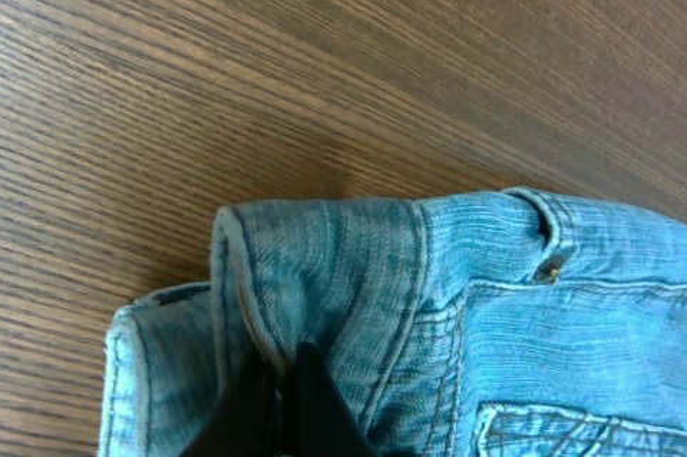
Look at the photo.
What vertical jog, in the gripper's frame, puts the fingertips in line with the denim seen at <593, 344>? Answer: Down: 5.7 centimeters.
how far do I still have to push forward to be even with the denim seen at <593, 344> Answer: Approximately 6.6 centimeters.
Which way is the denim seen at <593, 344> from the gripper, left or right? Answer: Right.
